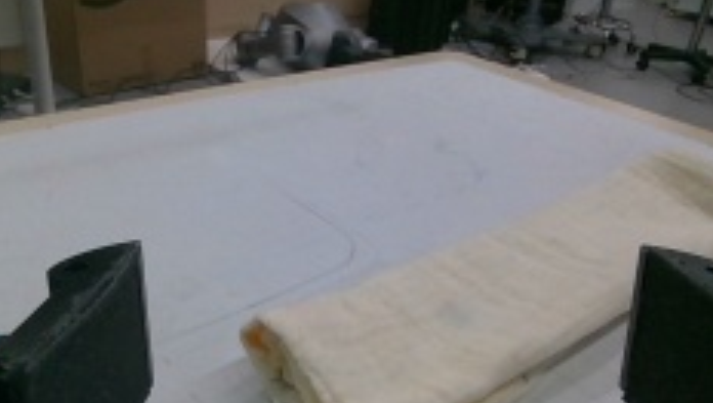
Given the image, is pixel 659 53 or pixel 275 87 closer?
pixel 275 87

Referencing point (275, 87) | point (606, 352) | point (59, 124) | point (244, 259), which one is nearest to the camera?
point (606, 352)

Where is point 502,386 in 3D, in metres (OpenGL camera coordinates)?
(0.052, -0.067, -0.239)

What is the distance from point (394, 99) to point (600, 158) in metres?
0.16

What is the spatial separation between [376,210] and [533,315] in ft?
0.42

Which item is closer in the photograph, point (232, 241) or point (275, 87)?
point (232, 241)

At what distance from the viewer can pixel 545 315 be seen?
25.7 centimetres

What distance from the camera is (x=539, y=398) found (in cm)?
24.4

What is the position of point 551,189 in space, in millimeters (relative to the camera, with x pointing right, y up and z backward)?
(119, 7, -417)

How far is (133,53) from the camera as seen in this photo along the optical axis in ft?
7.92

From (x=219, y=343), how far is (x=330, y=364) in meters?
0.06

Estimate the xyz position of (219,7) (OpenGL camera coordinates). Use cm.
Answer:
(-60.5, 84.4, -296.9)

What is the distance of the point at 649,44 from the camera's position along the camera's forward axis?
3666 millimetres

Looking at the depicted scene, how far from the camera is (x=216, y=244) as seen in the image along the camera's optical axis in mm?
316

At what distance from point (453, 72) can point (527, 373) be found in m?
0.43

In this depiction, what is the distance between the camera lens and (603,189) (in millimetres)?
370

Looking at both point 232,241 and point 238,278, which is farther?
point 232,241

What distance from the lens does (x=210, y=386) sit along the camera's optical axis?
231 mm

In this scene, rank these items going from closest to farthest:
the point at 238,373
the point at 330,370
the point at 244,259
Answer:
the point at 330,370 < the point at 238,373 < the point at 244,259

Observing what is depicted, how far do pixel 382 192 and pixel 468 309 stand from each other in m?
0.14

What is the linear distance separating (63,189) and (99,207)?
3.0 centimetres

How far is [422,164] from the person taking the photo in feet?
1.41

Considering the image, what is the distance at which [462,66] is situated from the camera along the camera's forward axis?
0.66 metres
